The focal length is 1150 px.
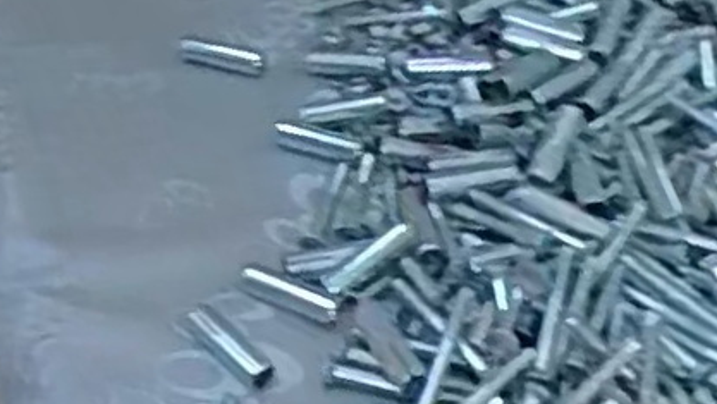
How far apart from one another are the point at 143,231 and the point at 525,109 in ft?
0.563

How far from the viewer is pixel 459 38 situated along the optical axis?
0.545 meters

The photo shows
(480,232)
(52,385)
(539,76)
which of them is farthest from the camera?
(539,76)

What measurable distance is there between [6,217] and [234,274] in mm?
103

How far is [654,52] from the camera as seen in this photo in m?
0.539

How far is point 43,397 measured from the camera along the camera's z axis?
1.341 ft

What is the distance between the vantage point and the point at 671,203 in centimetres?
46.3

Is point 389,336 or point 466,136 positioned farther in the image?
point 466,136

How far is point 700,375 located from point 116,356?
21.2 centimetres

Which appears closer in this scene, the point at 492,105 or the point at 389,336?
the point at 389,336

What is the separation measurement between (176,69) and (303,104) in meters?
0.064

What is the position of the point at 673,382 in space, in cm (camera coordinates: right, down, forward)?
(11.3, 6.5, 41.6)

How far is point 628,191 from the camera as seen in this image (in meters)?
0.480

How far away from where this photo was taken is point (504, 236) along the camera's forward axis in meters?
0.458

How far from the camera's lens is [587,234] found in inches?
17.56

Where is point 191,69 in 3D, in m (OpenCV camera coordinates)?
(-0.079, -0.063, 0.541)

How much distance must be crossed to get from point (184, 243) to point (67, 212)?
4.9 cm

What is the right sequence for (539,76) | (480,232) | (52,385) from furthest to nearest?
1. (539,76)
2. (480,232)
3. (52,385)

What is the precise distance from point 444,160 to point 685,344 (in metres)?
0.126

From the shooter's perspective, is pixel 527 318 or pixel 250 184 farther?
pixel 250 184

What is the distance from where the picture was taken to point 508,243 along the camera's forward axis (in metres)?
0.453

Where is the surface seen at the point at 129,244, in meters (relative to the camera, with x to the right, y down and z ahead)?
(-0.091, 0.017, 0.455)

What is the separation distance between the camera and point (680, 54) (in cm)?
53.5
